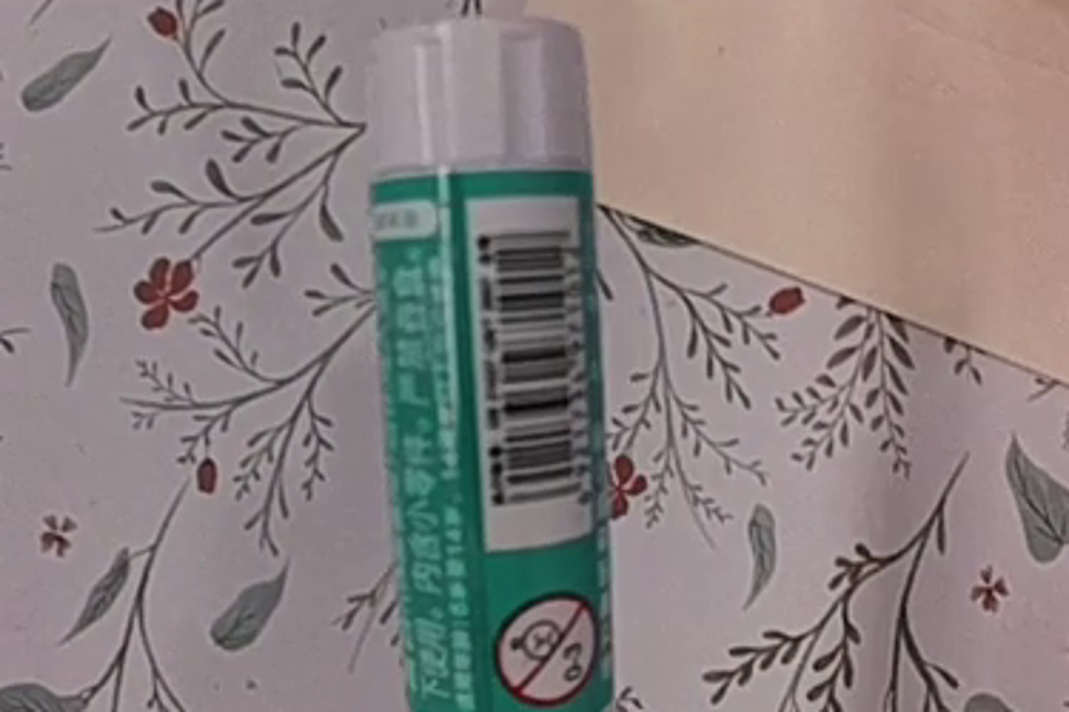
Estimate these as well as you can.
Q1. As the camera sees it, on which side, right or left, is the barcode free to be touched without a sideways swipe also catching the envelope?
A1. left

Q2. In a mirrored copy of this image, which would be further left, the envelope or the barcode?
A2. the envelope

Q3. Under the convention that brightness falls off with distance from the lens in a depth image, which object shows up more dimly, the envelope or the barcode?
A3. the envelope

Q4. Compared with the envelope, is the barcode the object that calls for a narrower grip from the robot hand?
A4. yes

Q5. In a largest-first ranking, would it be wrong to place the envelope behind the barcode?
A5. yes

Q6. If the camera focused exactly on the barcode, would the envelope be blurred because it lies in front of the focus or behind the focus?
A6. behind the focus

